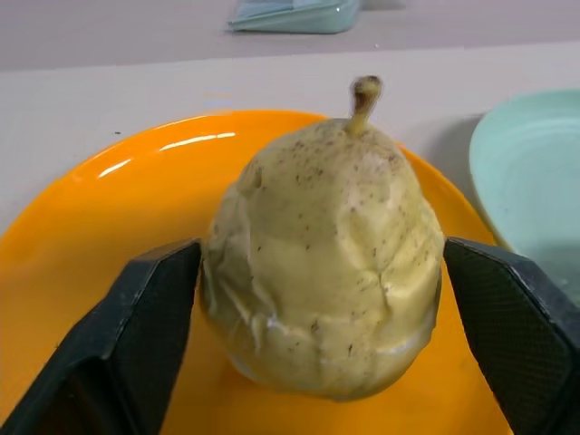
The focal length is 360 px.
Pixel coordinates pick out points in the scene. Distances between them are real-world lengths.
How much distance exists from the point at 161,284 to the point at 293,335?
0.029 metres

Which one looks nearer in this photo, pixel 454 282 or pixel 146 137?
pixel 454 282

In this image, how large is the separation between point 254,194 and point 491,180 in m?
0.163

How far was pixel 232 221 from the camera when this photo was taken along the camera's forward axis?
0.084m

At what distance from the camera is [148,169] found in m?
0.185

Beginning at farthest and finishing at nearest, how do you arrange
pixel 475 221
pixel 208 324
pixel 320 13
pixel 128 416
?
pixel 320 13 → pixel 475 221 → pixel 208 324 → pixel 128 416

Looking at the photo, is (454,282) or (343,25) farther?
(343,25)

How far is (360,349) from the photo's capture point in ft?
0.245

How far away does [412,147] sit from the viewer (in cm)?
21.6

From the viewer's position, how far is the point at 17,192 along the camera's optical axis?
0.189 m

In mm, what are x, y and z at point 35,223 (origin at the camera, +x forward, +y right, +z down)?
(155, -111, 2)

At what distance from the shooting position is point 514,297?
2.73 inches

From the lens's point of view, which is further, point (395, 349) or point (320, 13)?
point (320, 13)

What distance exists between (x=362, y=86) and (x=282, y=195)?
2.8 cm

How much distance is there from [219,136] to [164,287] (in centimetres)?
13.8

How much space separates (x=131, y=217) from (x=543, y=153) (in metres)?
0.233

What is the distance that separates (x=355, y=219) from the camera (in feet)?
0.234

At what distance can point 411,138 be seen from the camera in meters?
0.222

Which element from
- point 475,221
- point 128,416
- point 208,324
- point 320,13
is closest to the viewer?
point 128,416

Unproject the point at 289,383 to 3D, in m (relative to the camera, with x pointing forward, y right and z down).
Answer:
(0.077, 0.000, 0.036)

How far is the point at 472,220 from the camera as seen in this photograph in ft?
0.528

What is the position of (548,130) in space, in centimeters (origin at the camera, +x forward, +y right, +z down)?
(21.8, 16.0, -5.5)
